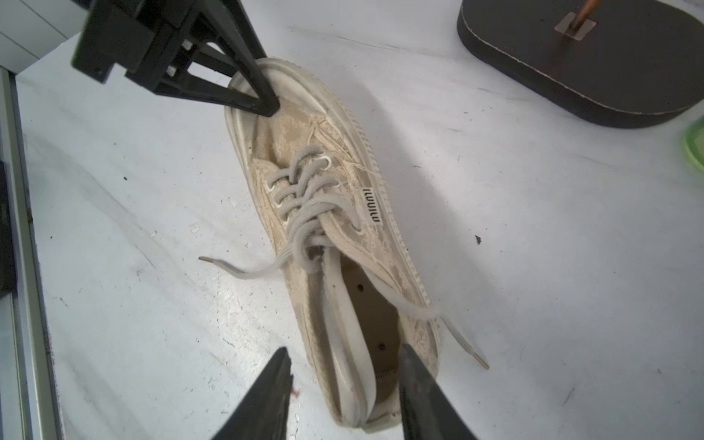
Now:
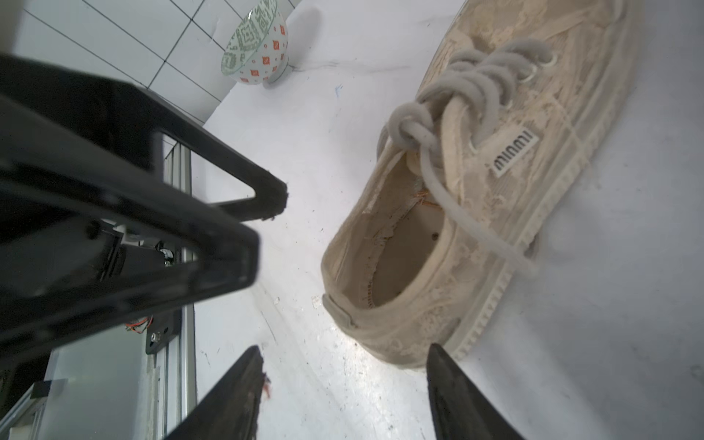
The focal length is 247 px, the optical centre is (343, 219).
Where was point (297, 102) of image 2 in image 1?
hidden
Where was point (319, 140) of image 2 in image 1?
hidden
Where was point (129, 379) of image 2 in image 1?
out of view
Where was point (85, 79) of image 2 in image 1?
moved
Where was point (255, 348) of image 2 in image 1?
on the gripper
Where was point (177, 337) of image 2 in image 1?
[11, 291]
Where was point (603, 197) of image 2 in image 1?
[373, 153]
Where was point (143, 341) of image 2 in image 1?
out of view
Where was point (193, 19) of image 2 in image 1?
out of view
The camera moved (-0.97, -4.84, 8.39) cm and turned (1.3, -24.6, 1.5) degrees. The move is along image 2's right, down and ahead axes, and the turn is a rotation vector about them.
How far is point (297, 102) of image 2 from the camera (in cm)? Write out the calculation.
Same point in image 1: hidden, so can't triangulate
Depth by eye ≈ 32.9 cm
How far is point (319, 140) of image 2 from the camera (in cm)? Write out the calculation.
Same point in image 1: hidden, so can't triangulate
Depth by eye ≈ 28.0 cm
